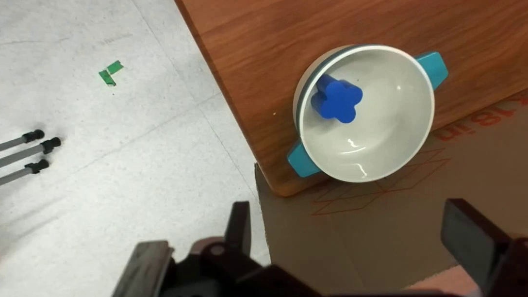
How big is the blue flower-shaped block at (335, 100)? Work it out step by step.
Physical size ≈ 3.8 cm
Opposite edges: (329, 118), (343, 80)
Apparent size = sqrt((343 - 329)^2 + (118 - 80)^2) = 40 px
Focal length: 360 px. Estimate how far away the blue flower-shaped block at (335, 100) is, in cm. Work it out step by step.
Distance from the camera = focal length * physical size / apparent size = 360 * 3.8 / 40 = 34.2 cm
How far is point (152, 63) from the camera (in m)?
1.04
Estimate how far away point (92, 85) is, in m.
1.04
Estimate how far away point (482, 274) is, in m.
0.13
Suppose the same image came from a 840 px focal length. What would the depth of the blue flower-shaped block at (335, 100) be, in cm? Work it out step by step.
Distance from the camera = focal length * physical size / apparent size = 840 * 3.8 / 40 = 79.8 cm
